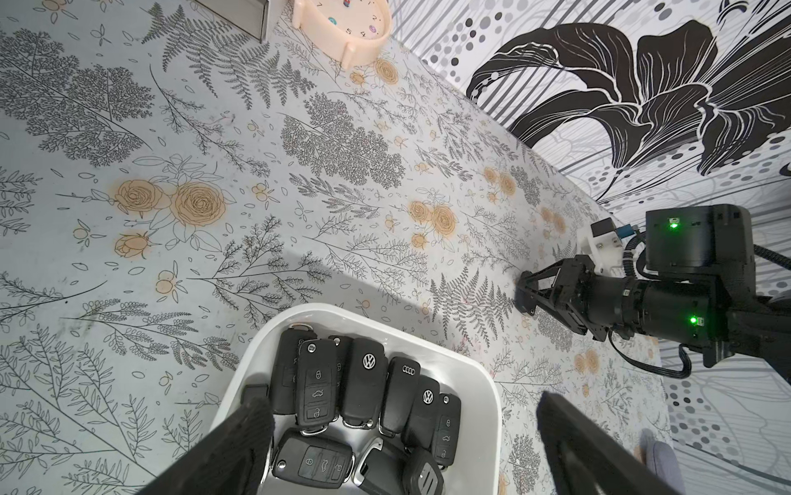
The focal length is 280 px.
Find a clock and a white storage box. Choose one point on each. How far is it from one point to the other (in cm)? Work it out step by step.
Clock: pixel (347, 26), depth ≈ 35.3 cm
White storage box: pixel (471, 477), depth ≈ 28.9 cm
Gap across the image ≈ 50.6 cm
Depth gap = 35.3 - 28.9 = 6.4 cm
Total distance = √(gap across the image² + depth gap²) = √(50.6² + 6.4²) = 51.0 cm
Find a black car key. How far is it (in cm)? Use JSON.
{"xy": [298, 334], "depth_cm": 24.9}
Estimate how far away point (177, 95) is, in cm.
26.4
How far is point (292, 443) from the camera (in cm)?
22.7
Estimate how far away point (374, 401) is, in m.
0.254
